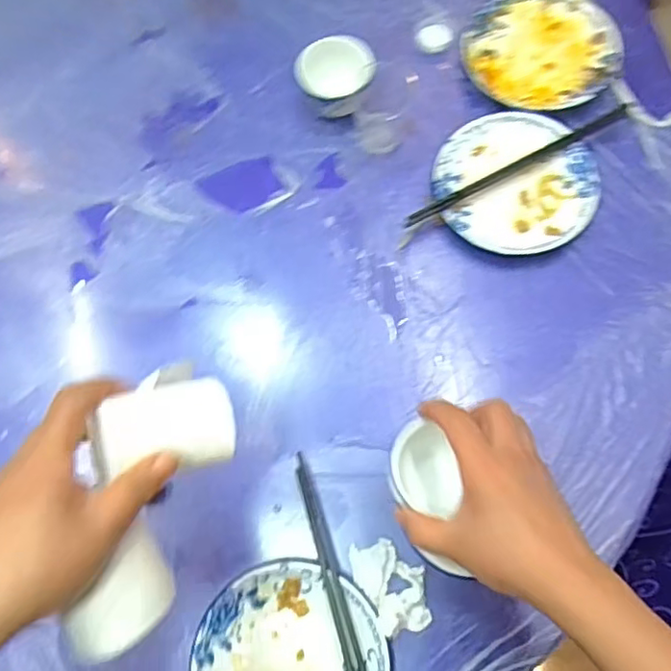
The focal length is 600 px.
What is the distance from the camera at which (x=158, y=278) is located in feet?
1.95

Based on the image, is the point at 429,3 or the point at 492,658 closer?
the point at 492,658

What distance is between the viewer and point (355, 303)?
58.7 cm

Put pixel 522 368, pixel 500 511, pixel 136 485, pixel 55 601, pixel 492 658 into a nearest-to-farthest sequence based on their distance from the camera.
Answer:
pixel 55 601 < pixel 136 485 < pixel 500 511 < pixel 492 658 < pixel 522 368

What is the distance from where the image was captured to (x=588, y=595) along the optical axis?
34.1cm

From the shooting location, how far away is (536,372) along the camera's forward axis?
0.56 m

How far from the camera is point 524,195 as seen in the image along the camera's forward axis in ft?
1.97

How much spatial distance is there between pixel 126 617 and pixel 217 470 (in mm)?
233

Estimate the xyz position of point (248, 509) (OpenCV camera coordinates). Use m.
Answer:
(-0.078, 0.157, 0.538)

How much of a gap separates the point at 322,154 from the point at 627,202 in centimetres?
31.3

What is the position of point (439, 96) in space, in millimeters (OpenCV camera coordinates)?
(110, -253, 634)

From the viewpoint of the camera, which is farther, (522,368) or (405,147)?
(405,147)

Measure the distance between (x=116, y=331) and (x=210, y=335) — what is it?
0.09 m

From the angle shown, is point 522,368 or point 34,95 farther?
point 34,95

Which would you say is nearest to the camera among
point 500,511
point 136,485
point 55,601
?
point 55,601

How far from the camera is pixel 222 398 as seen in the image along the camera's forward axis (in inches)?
14.56

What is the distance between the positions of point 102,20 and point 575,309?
60.1 cm

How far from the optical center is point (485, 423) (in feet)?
1.39

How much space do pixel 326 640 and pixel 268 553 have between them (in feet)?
0.28

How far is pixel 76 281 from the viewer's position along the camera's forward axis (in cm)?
59.7

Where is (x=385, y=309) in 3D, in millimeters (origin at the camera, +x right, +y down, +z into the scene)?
(49, -26, 585)

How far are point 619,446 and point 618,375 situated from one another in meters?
0.07

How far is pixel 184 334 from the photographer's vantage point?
1.883 ft
